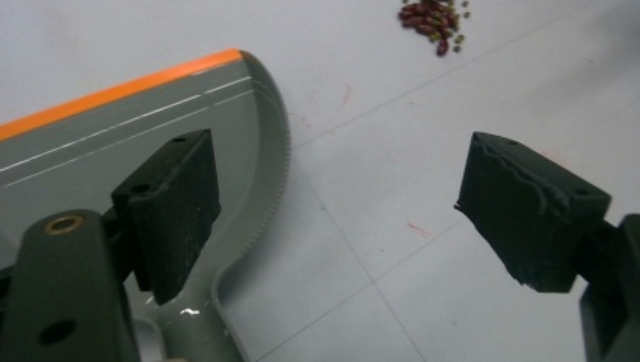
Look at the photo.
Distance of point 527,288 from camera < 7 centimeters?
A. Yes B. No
B
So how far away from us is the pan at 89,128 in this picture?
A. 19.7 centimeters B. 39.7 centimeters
A
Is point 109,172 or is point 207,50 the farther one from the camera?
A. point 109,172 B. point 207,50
B
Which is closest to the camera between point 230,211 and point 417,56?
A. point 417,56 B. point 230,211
B
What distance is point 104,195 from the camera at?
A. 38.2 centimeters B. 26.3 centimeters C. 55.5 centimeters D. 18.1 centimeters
D
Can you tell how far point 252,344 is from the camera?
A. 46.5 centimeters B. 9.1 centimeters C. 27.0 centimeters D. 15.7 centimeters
D
